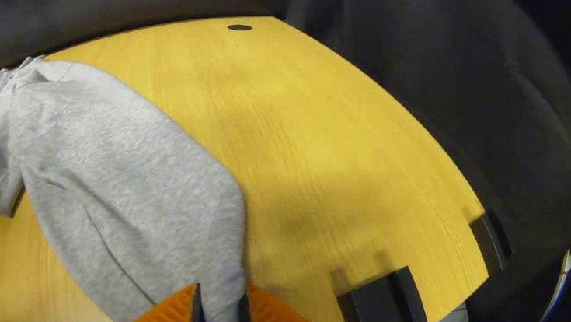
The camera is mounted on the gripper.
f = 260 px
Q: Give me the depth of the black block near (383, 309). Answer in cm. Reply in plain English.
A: Its depth is about 14.1 cm.
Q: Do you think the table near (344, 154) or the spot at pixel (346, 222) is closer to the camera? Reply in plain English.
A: That would be the spot at pixel (346, 222).
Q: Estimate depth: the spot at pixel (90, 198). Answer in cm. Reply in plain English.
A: Depth: 15.4 cm.
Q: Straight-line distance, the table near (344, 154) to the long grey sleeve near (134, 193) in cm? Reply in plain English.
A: Roughly 20.7 cm in a straight line.
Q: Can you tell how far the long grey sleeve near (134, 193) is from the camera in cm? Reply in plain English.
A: It's roughly 17.4 cm from the lens.
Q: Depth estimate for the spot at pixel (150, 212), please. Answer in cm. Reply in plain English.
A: Around 16.6 cm.
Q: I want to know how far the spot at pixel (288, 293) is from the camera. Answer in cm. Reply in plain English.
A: Approximately 15.4 cm.
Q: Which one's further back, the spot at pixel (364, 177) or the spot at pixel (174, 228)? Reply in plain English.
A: The spot at pixel (364, 177) is the farther one.
